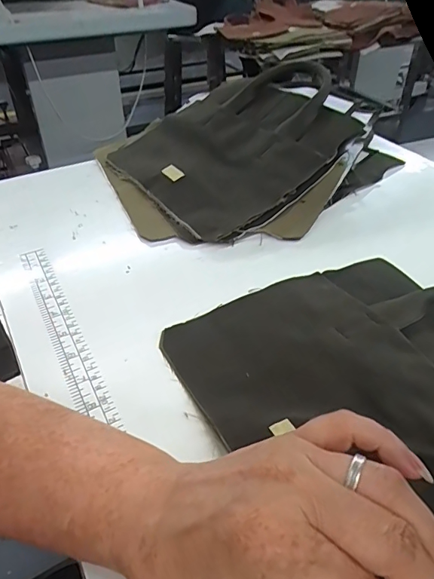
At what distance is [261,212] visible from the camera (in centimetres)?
45.0

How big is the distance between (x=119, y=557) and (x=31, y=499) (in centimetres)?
4.8

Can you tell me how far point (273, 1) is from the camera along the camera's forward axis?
6.375ft

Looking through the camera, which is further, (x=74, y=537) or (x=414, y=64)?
(x=414, y=64)

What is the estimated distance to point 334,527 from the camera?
6.35 inches

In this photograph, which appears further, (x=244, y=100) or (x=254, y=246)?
(x=244, y=100)

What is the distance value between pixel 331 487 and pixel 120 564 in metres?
0.096

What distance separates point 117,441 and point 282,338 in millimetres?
154

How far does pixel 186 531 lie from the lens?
0.178 m

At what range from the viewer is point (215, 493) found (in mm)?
181

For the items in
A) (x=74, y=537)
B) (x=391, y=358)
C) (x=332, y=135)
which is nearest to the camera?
(x=74, y=537)

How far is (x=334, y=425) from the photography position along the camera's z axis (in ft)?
0.658

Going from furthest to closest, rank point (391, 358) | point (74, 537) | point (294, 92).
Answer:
point (294, 92)
point (391, 358)
point (74, 537)

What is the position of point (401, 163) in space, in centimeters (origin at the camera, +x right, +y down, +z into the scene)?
(23.8, -16.3, 58.7)

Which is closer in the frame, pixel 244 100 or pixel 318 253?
pixel 318 253

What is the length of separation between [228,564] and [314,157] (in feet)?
1.319

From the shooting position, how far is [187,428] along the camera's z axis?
0.286m

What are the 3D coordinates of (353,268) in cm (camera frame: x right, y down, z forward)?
(12.3, -1.9, 41.1)

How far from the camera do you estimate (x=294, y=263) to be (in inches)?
17.22

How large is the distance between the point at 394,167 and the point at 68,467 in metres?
0.524

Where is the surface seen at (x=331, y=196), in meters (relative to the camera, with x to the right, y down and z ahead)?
(0.120, -0.098, 0.478)

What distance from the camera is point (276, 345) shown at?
333 mm

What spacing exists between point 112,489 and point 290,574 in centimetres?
8.6
